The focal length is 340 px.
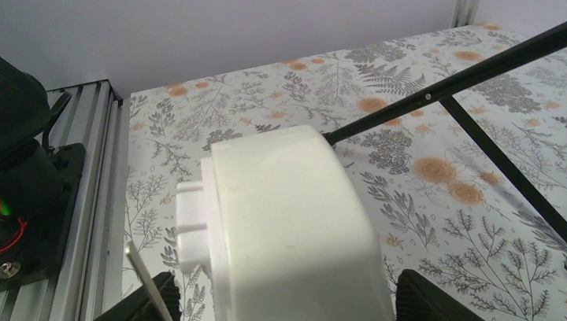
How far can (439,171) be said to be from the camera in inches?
13.83

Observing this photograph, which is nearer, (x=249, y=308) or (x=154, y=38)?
(x=249, y=308)

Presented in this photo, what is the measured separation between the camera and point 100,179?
0.39m

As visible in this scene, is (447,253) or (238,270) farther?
(447,253)

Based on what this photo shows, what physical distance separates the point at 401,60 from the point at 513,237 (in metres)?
0.38

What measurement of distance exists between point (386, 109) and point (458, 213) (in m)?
0.12

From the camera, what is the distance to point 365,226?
54 millimetres

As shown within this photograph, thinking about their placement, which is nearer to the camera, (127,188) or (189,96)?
(127,188)

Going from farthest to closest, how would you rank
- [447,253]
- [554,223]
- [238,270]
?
[447,253], [554,223], [238,270]

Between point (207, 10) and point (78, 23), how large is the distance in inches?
7.96

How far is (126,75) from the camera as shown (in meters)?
0.60

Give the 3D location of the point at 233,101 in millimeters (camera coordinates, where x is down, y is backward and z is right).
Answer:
(-86, -503, -74)

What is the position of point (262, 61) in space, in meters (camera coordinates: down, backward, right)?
(-0.189, -0.654, -0.040)

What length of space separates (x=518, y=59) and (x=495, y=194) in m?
0.16

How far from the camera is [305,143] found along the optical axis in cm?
7.0

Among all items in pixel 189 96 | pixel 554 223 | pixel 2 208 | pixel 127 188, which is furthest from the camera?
pixel 189 96

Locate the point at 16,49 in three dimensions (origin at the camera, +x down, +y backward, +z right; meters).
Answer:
(-0.173, -0.528, -0.416)

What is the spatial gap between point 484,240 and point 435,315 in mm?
255

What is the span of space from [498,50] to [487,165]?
336mm

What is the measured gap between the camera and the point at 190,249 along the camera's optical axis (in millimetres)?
57

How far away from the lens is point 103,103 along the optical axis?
0.53 metres

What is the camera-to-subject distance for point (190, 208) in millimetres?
63

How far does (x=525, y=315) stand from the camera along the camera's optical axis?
0.23m
